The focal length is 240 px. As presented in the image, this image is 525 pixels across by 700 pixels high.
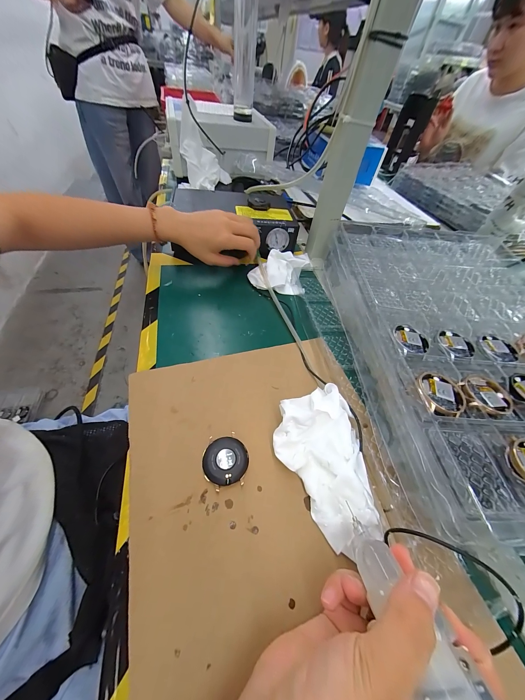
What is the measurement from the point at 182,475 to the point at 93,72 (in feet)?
5.226

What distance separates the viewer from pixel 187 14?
0.926 metres

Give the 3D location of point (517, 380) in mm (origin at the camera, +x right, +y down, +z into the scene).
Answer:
(281, 34, 260)

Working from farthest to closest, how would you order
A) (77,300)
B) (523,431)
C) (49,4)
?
1. (77,300)
2. (49,4)
3. (523,431)

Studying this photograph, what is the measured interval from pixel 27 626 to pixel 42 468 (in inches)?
5.58

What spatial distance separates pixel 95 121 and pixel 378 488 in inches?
67.64

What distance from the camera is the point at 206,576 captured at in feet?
0.604

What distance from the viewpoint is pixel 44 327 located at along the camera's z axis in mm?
1256

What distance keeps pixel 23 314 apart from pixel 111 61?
4.079 ft

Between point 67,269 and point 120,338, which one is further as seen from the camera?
point 67,269

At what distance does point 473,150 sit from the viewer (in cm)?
89.5

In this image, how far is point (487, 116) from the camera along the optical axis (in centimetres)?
90.0

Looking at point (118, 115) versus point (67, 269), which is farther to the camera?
point (67, 269)

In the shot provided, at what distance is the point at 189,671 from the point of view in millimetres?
155

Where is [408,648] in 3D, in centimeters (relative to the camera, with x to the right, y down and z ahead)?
(7.0, 14.2, 11.2)

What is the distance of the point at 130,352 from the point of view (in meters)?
1.206

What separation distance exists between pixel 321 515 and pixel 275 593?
0.211ft

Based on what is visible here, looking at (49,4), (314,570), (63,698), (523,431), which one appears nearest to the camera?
(314,570)

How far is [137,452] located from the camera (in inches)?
9.09

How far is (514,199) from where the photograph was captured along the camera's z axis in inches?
19.46

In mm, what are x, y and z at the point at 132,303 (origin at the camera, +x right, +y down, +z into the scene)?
(-802, -286, 1461)

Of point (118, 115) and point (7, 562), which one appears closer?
point (7, 562)

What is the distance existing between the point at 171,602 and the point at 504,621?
0.254 meters
